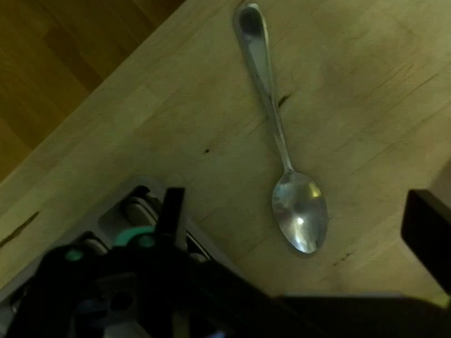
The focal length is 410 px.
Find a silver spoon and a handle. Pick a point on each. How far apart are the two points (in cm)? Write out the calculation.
Silver spoon: at (300, 212), depth ~ 31.3 cm
Handle: at (248, 21), depth ~ 29.8 cm
Gap in the image plane ~ 14.8 cm
Depth gap = 31.3 - 29.8 = 1.5 cm
Straight-line distance = sqrt(gap in the image plane**2 + depth gap**2) = sqrt(14.8**2 + 1.5**2) = 14.9 cm
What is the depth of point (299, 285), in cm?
34.9
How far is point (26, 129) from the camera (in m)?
1.310
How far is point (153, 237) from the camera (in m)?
0.118
